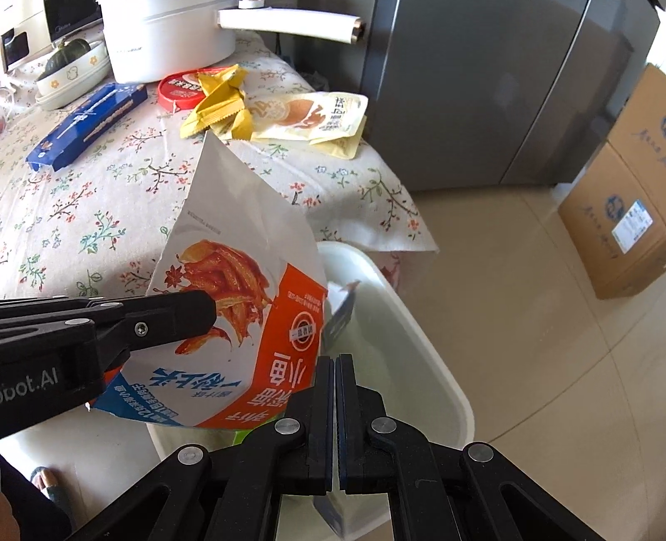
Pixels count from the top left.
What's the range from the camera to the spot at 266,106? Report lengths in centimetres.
Around 28.3 cm

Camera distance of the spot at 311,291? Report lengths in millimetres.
Around 179 mm

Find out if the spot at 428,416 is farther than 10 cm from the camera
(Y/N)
Y

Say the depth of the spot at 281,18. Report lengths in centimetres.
Around 28.5 cm

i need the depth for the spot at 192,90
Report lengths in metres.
Around 0.309 m

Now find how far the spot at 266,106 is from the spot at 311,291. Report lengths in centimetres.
Around 22.4 cm

